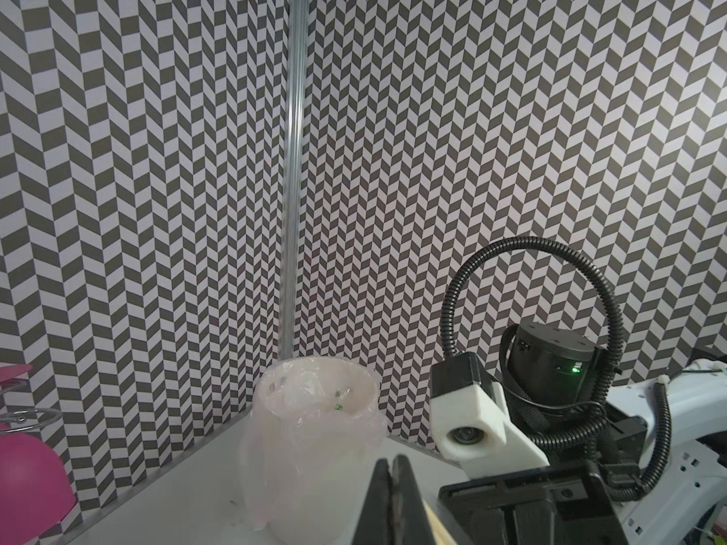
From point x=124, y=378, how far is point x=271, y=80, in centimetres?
approx 60.5 cm
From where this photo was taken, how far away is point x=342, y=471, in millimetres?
I'd say 431 mm.
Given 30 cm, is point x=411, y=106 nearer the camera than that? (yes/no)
No
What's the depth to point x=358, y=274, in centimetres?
Approximately 76.6 cm.
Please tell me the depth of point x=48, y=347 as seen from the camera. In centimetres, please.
I'd estimate 42.7 cm.
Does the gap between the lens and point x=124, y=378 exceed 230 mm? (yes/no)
Yes
